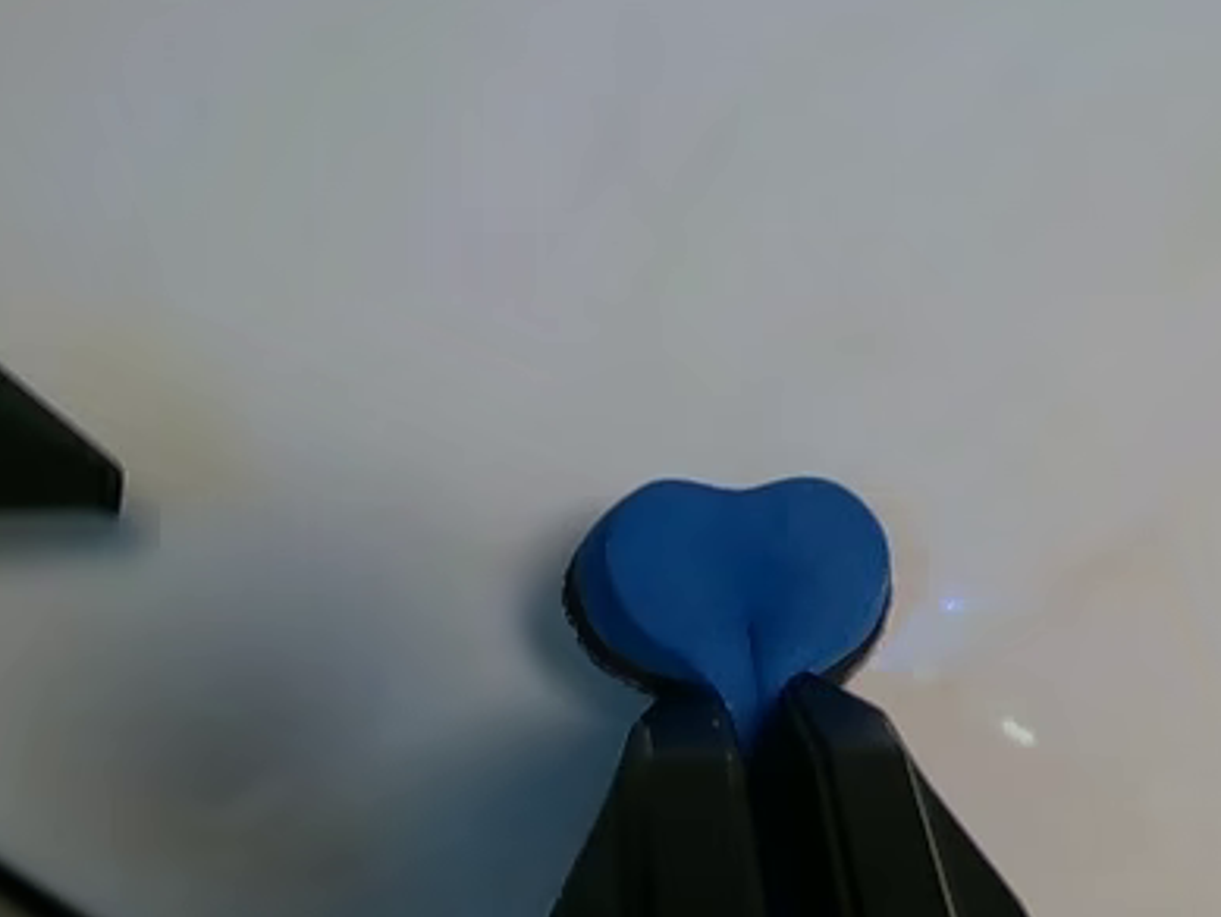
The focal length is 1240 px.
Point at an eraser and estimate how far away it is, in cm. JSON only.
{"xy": [736, 579], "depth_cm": 13.8}
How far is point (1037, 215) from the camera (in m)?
0.179
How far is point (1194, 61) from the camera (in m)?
0.180
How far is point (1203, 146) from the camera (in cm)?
17.8
